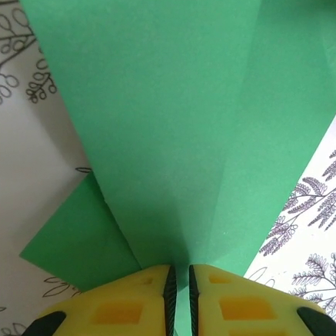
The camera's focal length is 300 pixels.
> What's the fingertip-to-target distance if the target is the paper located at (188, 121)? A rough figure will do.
0.05 m.
